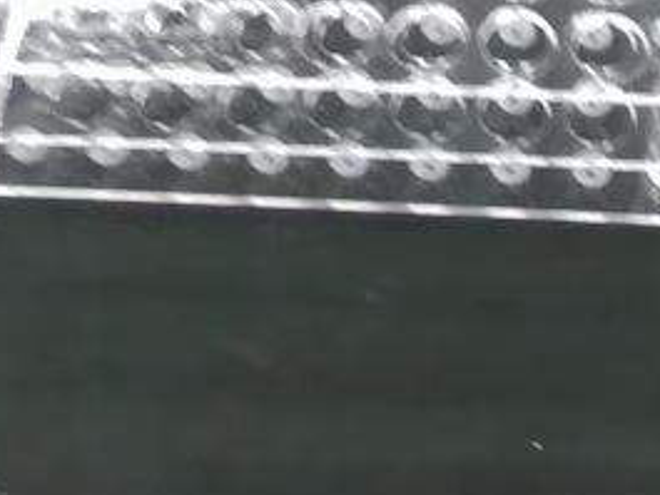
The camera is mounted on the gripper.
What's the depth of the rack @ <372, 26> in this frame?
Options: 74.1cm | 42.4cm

42.4cm

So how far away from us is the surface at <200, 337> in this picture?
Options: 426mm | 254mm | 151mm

426mm

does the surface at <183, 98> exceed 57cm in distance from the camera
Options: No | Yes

No

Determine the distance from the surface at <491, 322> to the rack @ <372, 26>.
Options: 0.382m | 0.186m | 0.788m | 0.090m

0.090m

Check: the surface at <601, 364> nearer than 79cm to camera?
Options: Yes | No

Yes

